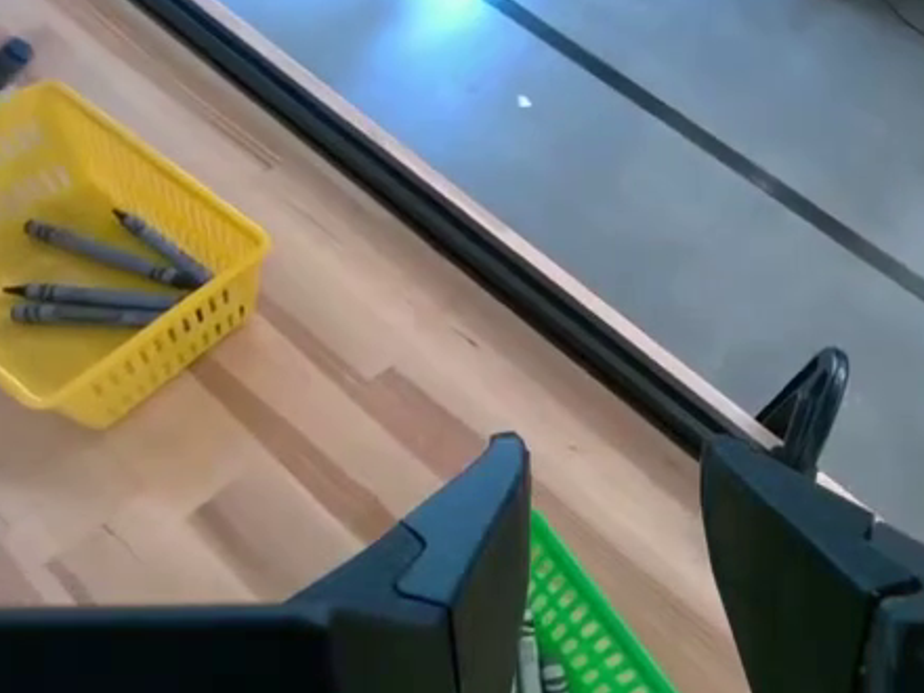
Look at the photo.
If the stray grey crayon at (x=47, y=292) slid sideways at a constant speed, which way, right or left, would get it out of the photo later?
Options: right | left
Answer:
right
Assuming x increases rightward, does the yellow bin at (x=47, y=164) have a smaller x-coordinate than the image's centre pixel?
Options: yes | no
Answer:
yes
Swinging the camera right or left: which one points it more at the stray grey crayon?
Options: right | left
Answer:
left
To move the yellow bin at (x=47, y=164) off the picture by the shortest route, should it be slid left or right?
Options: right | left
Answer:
left
